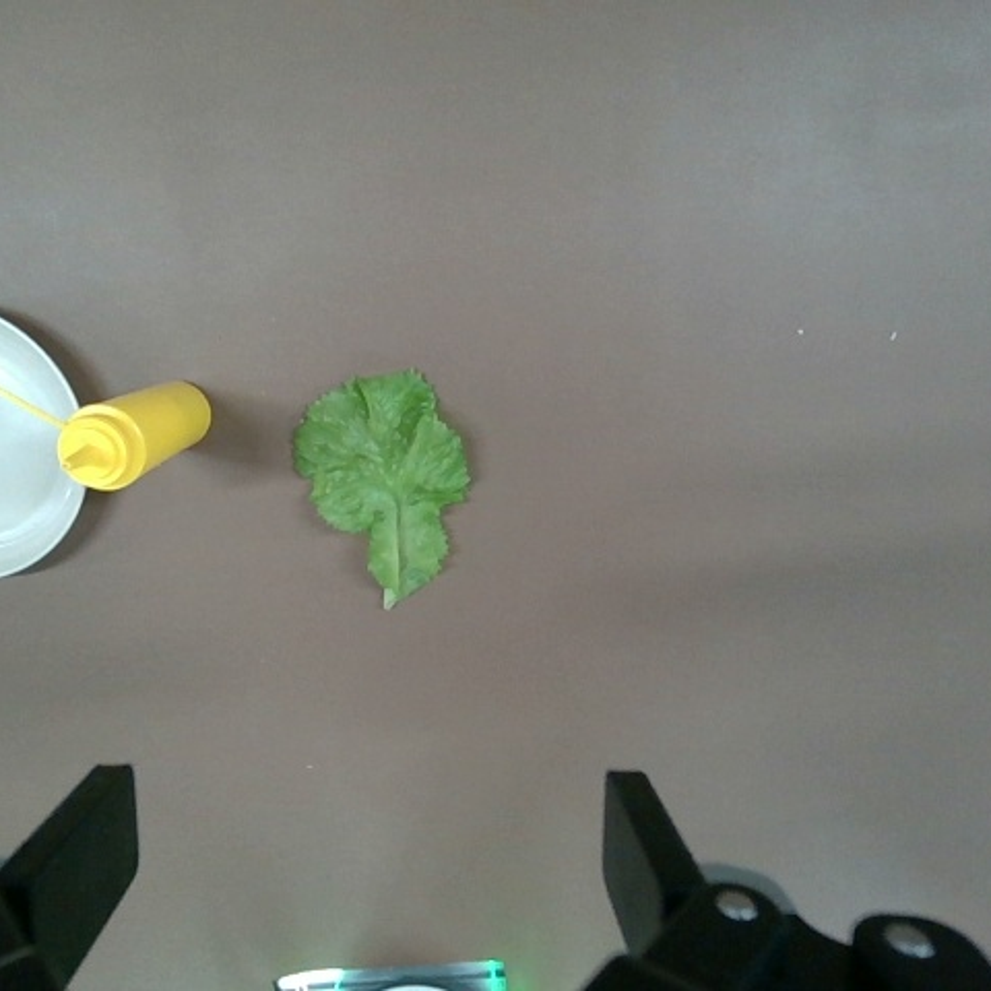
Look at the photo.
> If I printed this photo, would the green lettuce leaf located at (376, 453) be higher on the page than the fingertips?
Yes.
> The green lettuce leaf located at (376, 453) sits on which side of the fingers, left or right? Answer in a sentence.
With respect to the fingers, the green lettuce leaf located at (376, 453) is located on the left.
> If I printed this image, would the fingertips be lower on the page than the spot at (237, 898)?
No.
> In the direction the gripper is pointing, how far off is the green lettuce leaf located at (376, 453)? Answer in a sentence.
Looking down the gripper's axis, the fingertips are behind the green lettuce leaf located at (376, 453) by 15.9 in.
